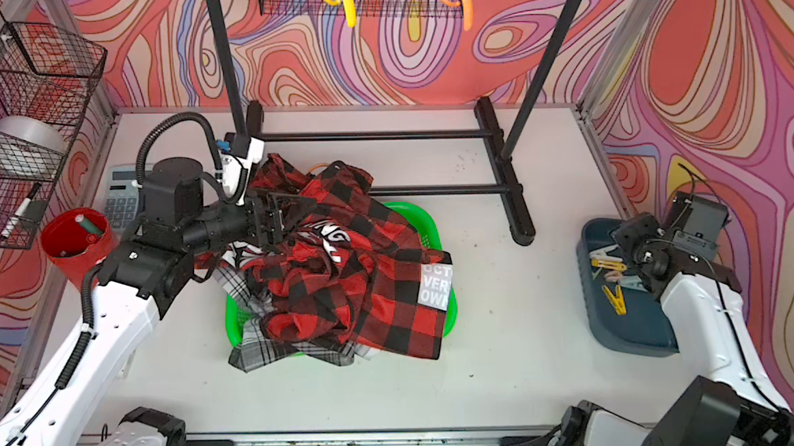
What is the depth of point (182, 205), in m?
0.575
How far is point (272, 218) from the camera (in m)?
0.646
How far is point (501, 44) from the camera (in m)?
1.137
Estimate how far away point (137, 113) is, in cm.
125.7
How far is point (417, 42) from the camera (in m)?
1.136
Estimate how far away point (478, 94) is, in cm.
123.8
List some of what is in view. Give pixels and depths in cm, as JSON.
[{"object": "grey tape roll", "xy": [33, 147], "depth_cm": 71.4}]
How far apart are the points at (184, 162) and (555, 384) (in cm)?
70.7
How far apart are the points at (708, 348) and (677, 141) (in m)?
0.604
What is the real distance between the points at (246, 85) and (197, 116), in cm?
65.9
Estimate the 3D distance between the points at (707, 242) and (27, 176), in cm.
95.1
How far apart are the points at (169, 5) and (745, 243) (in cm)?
112.2
